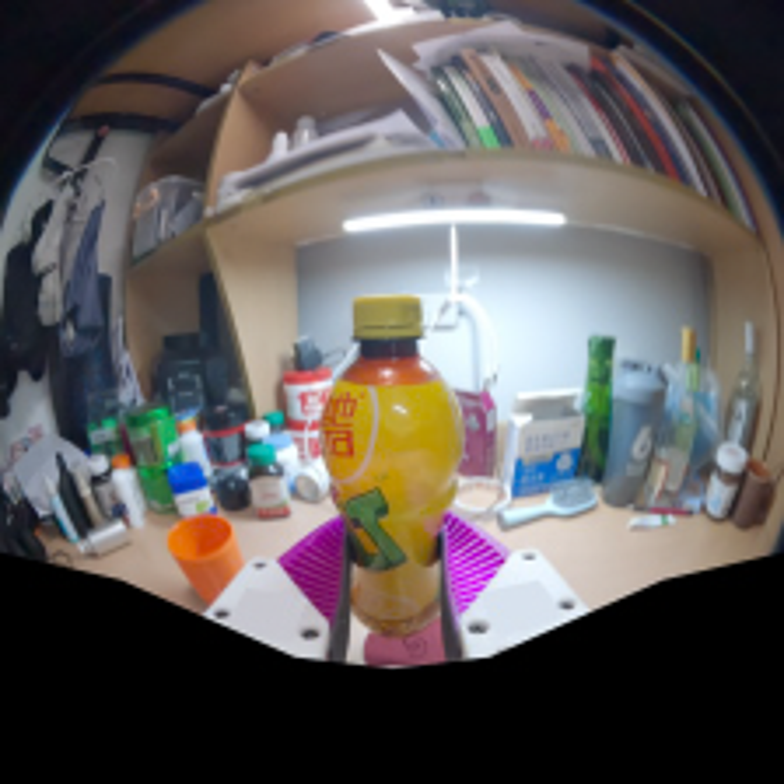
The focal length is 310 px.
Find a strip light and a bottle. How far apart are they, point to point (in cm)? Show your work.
Strip light: at (495, 215), depth ≈ 33.8 cm
Bottle: at (390, 425), depth ≈ 8.7 cm
Difference in the image plane ≈ 27.5 cm
Depth difference = 33.8 - 8.7 = 25.1 cm
Distance = √(difference in the image plane² + depth difference²) = √(27.5² + 25.1²) = 37.2 cm
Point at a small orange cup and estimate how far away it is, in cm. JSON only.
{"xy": [204, 547], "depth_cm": 24.9}
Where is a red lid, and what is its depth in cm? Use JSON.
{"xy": [323, 372], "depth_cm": 58.5}
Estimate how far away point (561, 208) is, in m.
0.346
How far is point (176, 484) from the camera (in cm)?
33.6
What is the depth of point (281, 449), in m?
0.469
